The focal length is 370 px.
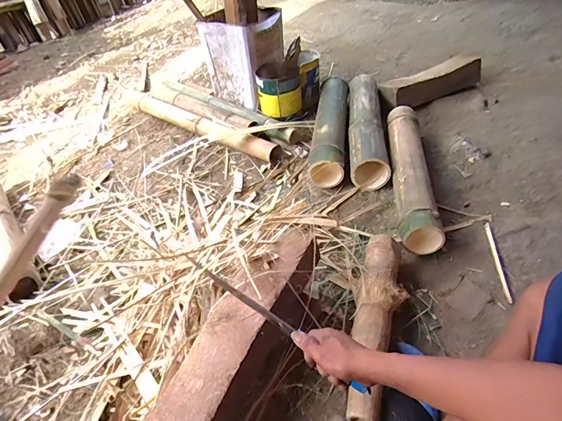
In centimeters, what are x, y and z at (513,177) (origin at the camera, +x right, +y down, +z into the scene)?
(75.0, -10.7, 119.4)

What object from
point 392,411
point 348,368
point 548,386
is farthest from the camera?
point 392,411

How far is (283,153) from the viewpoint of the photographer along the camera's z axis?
1343mm

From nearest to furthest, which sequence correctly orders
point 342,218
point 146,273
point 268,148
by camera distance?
point 146,273, point 342,218, point 268,148

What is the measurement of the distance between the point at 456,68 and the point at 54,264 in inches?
66.57

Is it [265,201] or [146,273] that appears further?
[265,201]

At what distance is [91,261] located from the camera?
1074 mm

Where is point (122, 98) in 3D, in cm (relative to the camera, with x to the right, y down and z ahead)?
(-83.5, -59.1, 194.2)

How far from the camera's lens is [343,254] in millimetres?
981

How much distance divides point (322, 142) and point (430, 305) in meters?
0.61

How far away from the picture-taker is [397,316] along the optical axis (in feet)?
2.87

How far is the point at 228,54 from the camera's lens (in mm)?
1539

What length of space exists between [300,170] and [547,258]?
0.76m

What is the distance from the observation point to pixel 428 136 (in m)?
1.41

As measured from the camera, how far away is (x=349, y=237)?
1.04m

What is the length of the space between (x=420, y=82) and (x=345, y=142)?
55.6cm

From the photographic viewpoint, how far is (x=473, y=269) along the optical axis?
964 millimetres

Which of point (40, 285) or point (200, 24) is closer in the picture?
point (40, 285)

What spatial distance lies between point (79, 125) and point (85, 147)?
0.30 m

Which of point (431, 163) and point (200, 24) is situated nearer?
point (431, 163)

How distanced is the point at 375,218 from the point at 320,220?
0.18 meters

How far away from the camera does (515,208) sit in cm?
112.5

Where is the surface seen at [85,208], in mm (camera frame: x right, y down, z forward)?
(-670, -6, 1269)
